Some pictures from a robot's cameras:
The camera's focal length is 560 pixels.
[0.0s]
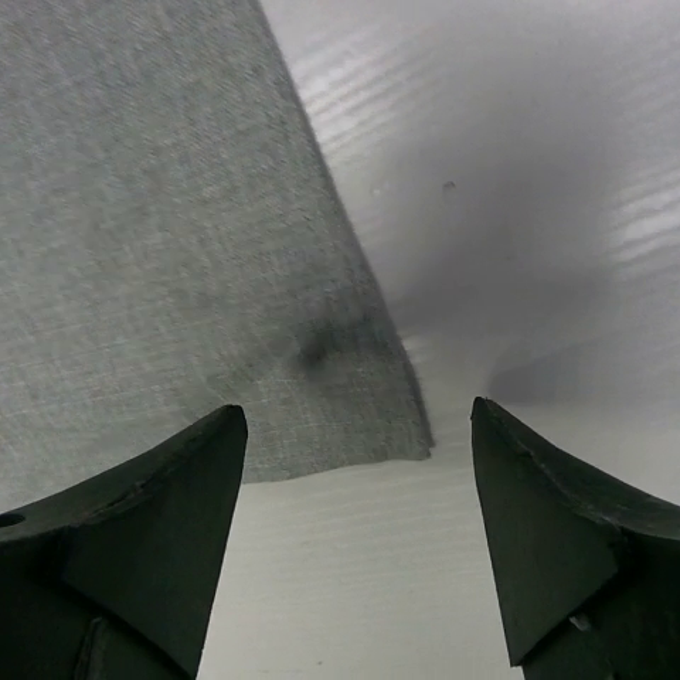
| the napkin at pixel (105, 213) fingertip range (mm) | 92 |
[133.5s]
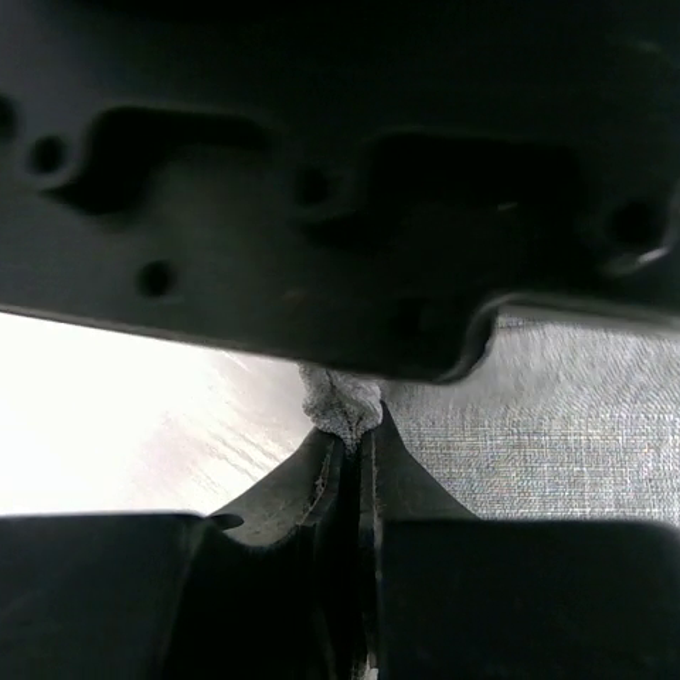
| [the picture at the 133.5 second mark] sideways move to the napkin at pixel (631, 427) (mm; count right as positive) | +72 |
